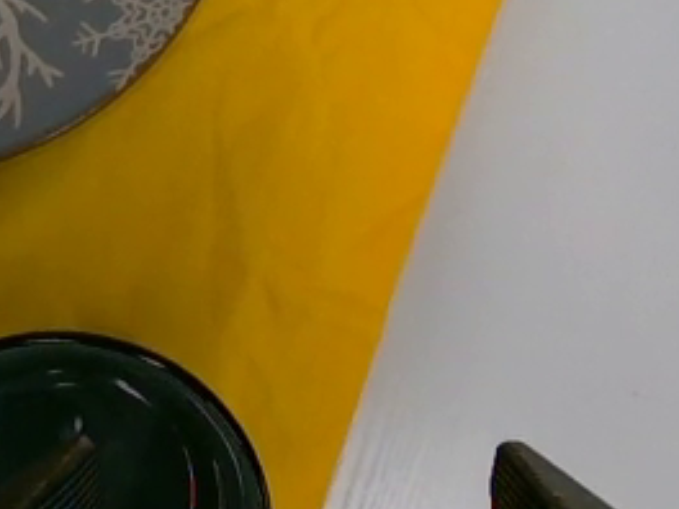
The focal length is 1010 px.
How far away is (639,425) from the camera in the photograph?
33.4 centimetres

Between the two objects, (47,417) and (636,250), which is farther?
(636,250)

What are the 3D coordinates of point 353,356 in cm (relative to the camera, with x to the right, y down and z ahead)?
(0.4, 3.2, 31.1)

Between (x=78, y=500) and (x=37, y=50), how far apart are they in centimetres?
18.8

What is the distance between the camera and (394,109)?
318 mm

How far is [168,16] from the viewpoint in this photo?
0.290m

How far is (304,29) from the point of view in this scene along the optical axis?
1.024 feet

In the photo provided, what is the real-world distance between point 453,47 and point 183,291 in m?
0.114

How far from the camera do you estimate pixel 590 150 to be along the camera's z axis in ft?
1.110

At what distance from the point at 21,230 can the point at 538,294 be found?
0.162m

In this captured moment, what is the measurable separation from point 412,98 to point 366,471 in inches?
4.60

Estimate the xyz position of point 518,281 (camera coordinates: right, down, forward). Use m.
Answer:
(0.057, 0.009, 0.328)

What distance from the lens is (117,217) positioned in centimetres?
29.6

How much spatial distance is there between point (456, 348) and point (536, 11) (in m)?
0.113

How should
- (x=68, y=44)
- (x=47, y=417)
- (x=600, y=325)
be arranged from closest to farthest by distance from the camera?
(x=47, y=417) → (x=68, y=44) → (x=600, y=325)

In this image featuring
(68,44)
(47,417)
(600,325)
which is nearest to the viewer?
(47,417)

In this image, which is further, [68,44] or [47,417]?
[68,44]

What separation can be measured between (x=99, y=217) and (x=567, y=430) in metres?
0.163

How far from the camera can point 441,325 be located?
320 mm

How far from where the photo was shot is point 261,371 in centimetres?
30.3

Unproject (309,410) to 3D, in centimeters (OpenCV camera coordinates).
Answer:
(-0.9, 4.8, 30.5)

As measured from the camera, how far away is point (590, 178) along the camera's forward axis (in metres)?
0.337

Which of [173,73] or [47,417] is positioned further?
[173,73]
